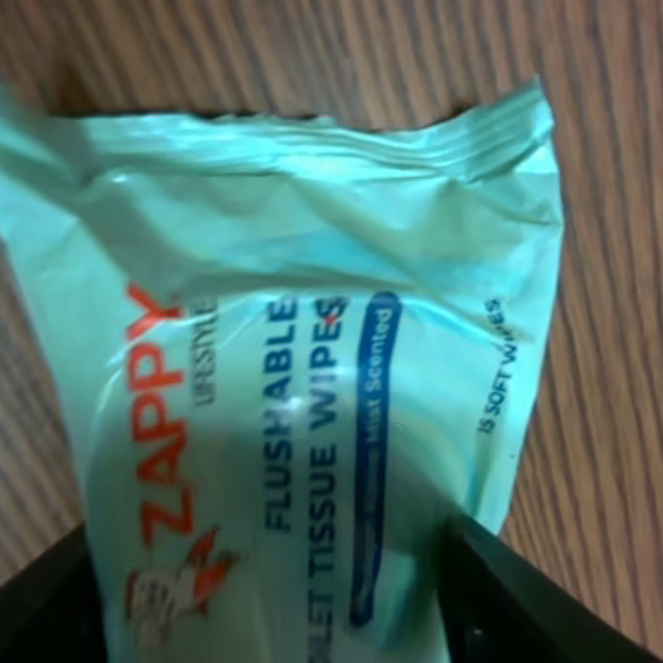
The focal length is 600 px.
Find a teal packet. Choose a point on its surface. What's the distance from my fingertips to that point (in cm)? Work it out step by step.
Where the fingertips would meet: at (277, 548), depth ≈ 9.5 cm
Teal packet: at (286, 273), depth ≈ 7.5 cm
Forward = object depth - fingertip depth = 7.5 - 9.5 = -2.0 cm
Right of the fingertips ≈ 0.1 cm
Down from the fingertips ≈ -4.2 cm
Straight-line distance = sqrt(forward^2 + right^2 + down^2) = sqrt((-2.0)^2 + 0.1^2 + (-4.2)^2) = 4.7 cm
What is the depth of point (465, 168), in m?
0.094
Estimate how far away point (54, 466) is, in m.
0.101
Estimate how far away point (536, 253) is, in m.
0.087
